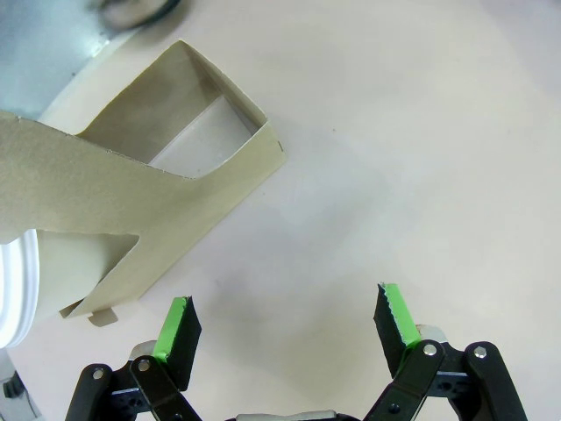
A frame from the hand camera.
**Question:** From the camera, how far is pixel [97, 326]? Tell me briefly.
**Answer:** Roughly 26.1 centimetres.

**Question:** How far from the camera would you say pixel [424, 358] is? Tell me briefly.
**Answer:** Depth: 8.0 centimetres.

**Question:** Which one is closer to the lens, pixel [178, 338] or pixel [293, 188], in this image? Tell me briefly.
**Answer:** pixel [178, 338]

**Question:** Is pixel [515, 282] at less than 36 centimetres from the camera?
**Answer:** Yes.

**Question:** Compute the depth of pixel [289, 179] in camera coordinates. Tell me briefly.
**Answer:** Approximately 24.5 centimetres.

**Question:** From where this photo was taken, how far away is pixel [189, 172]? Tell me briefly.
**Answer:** About 25.8 centimetres from the camera.

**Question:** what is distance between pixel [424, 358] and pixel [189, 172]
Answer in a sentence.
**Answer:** That's roughly 22.8 centimetres.

